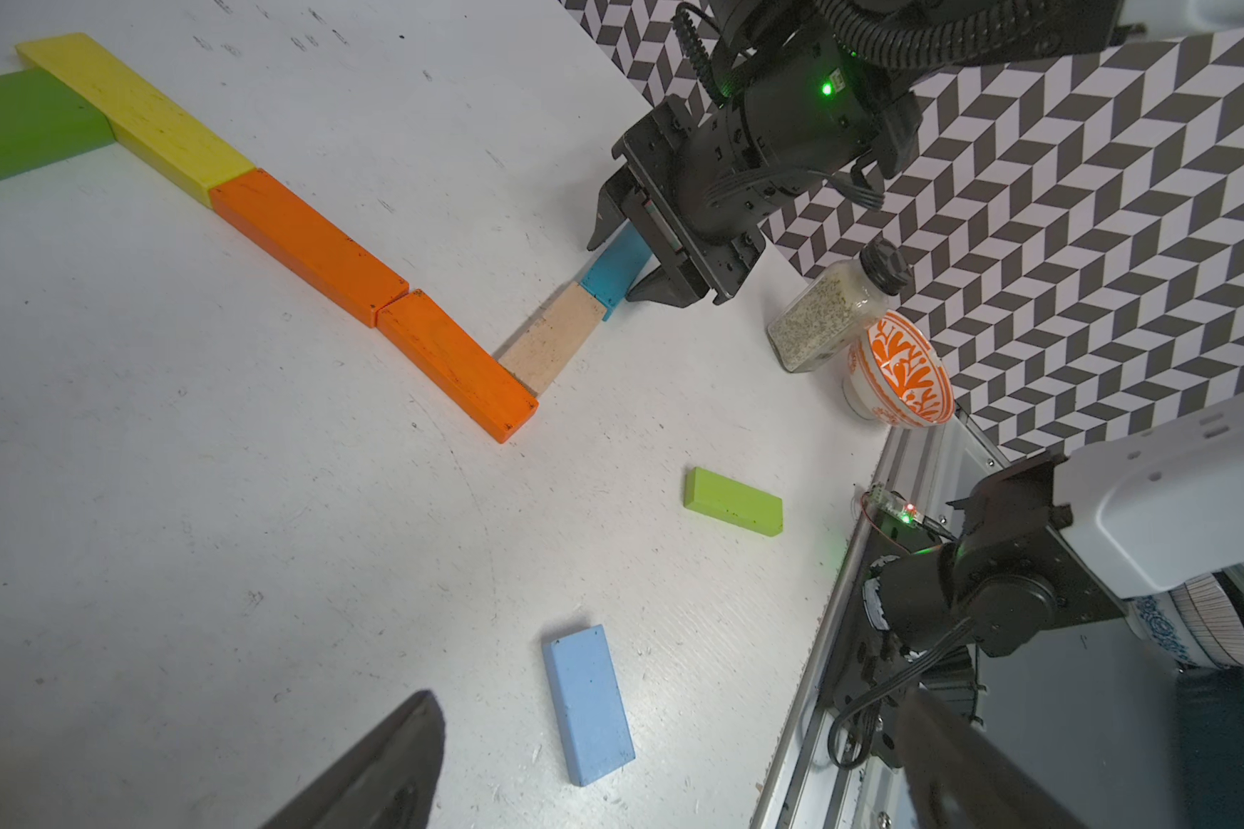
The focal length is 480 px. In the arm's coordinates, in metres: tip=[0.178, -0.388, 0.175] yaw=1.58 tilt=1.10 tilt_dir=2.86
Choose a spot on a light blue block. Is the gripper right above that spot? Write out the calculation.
Light blue block: at (592, 723)
Spot straight below the gripper: (475, 723)
Offset right in the image ~ 0.050 m
Offset up in the image ~ 0.001 m
Image right, in the arm's axes = (cos(yaw), sin(yaw)) = (cos(1.58), sin(1.58)) = (-0.009, 1.000)
Image up, in the arm's axes = (-sin(yaw), cos(yaw)) = (-1.000, -0.009)
Move = offset right * image right + offset up * image up = 0.050 * (-0.009, 1.000) + 0.001 * (-1.000, -0.009) = (-0.001, 0.050) m
Goal = tip + move = (0.178, -0.388) + (-0.001, 0.050) = (0.177, -0.338) m
Length of the move = sqrt((-0.001)**2 + 0.050**2) = 0.050 m
Lined up (within 0.02 m)? 0.050 >= 0.02, so no
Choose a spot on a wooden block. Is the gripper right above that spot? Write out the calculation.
Wooden block: at (160, 132)
Spot straight below the gripper: (475, 723)
Offset right in the image ~ -0.194 m
Offset up in the image ~ 0.224 m
Image right, in the arm's axes = (cos(yaw), sin(yaw)) = (cos(1.58), sin(1.58)) = (-0.009, 1.000)
Image up, in the arm's axes = (-sin(yaw), cos(yaw)) = (-1.000, -0.009)
Move = offset right * image right + offset up * image up = -0.194 * (-0.009, 1.000) + 0.224 * (-1.000, -0.009) = (-0.222, -0.196) m
Goal = tip + move = (0.178, -0.388) + (-0.222, -0.196) = (-0.044, -0.584) m
Length of the move = sqrt((-0.222)**2 + (-0.196)**2) = 0.296 m
Lined up (within 0.02 m)? 0.296 >= 0.02, so no
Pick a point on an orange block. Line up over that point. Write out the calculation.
Orange block: at (250, 200)
Spot straight below the gripper: (475, 723)
Offset right in the image ~ -0.153 m
Offset up in the image ~ 0.206 m
Image right, in the arm's axes = (cos(yaw), sin(yaw)) = (cos(1.58), sin(1.58)) = (-0.009, 1.000)
Image up, in the arm's axes = (-sin(yaw), cos(yaw)) = (-1.000, -0.009)
Move = offset right * image right + offset up * image up = -0.153 * (-0.009, 1.000) + 0.206 * (-1.000, -0.009) = (-0.205, -0.155) m
Goal = tip + move = (0.178, -0.388) + (-0.205, -0.155) = (-0.027, -0.543) m
Length of the move = sqrt((-0.205)**2 + (-0.155)**2) = 0.257 m
Already lined up (within 0.02 m)? 0.257 >= 0.02, so no
